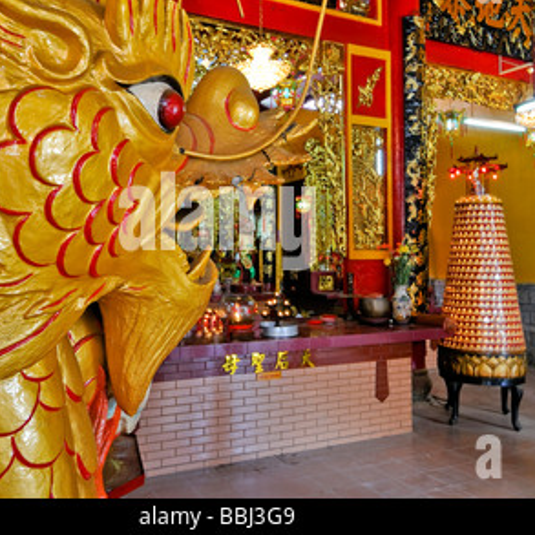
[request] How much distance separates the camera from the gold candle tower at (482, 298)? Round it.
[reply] ~4.6 meters
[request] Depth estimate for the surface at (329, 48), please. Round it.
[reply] ~5.3 meters
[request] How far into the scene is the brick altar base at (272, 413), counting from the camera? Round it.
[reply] ~4.3 meters
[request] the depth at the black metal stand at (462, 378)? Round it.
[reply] ~4.7 meters
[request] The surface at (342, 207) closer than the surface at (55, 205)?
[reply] no
